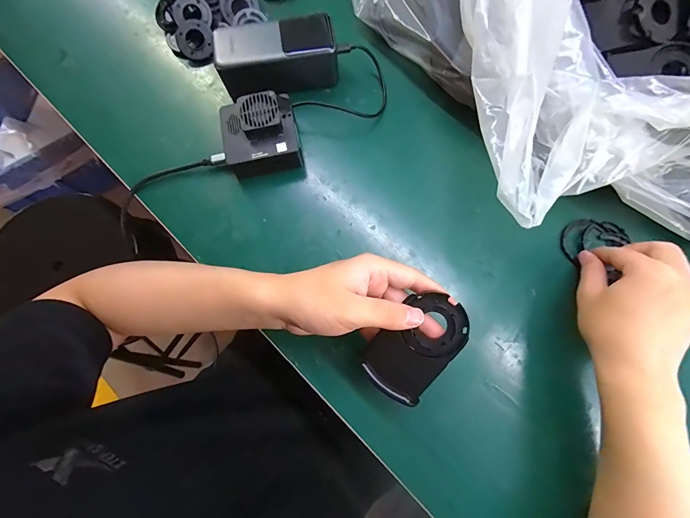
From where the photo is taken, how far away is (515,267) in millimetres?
326

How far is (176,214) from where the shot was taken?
13.62 inches

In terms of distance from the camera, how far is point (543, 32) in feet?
0.790

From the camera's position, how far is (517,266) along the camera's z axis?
0.326 meters

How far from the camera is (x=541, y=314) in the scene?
12.47 inches

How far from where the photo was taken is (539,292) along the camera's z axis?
1.047 ft

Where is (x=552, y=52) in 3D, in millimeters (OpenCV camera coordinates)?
(154, -153, 237)

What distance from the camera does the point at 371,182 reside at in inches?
13.91

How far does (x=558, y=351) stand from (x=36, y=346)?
1.548ft

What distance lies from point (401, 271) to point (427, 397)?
13.5 centimetres

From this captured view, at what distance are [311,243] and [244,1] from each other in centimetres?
31.7

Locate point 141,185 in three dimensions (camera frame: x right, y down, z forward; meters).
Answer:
(-0.228, -0.082, 0.356)

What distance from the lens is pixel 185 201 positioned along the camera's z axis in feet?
1.147

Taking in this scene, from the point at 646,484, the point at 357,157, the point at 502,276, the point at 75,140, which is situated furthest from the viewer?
the point at 75,140

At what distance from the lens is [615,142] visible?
0.877 feet

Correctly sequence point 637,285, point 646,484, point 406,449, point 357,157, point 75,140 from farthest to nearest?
point 75,140 → point 357,157 → point 406,449 → point 637,285 → point 646,484

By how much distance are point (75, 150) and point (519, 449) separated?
1.450 metres

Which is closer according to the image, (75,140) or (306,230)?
(306,230)

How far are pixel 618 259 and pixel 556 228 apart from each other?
6.6 cm

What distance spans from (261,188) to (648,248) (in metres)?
0.372

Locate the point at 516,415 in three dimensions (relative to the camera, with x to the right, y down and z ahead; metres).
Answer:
(0.156, 0.142, 0.291)

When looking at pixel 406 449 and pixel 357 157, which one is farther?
pixel 357 157

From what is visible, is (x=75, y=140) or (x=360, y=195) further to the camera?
(x=75, y=140)
